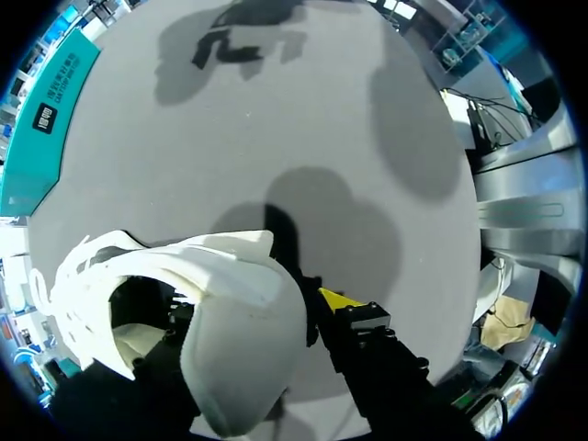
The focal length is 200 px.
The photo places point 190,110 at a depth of 15.3 centimetres.
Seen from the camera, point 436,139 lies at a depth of 15.8 centimetres.
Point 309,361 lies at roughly 15.0 centimetres from the camera.
